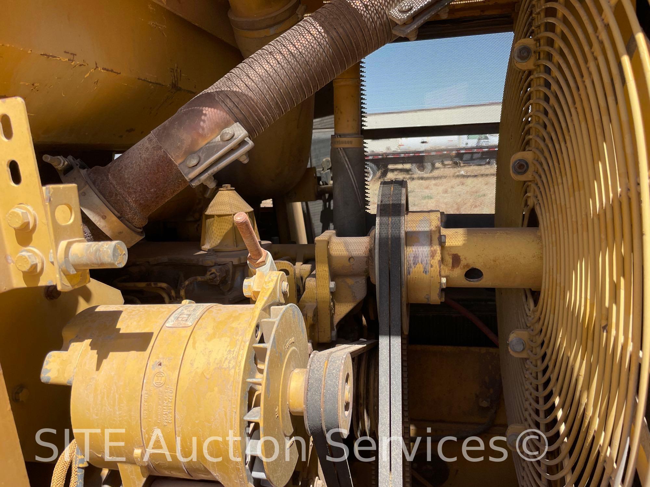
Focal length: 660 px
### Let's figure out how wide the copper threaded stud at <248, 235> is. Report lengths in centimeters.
~1.3 centimeters

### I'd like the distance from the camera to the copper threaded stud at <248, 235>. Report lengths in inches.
~26.1 inches

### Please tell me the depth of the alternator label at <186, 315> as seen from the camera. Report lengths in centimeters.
~61.3 centimeters

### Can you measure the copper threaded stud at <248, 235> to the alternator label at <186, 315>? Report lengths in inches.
~4.1 inches

